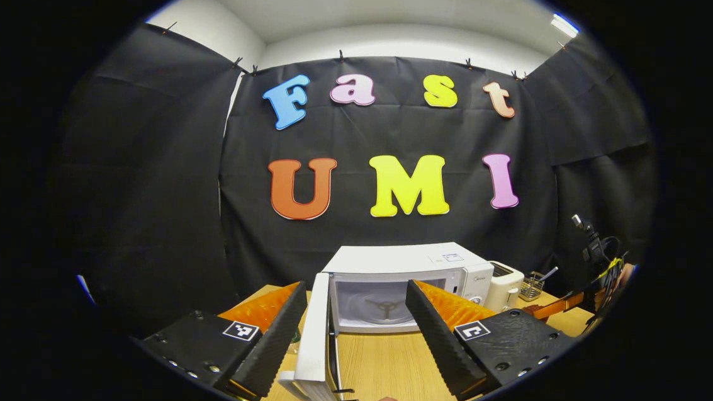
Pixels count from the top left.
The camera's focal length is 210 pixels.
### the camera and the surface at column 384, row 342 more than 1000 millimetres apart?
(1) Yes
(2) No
2

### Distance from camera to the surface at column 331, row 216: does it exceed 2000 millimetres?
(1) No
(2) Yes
1

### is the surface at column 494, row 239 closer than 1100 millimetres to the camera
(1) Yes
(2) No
1

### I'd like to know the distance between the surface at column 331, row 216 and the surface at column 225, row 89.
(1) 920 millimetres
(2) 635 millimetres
1

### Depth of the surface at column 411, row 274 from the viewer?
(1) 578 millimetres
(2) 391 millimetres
2

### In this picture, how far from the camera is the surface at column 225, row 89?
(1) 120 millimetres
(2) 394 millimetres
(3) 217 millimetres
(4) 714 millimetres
4

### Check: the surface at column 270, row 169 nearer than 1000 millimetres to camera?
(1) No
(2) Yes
2

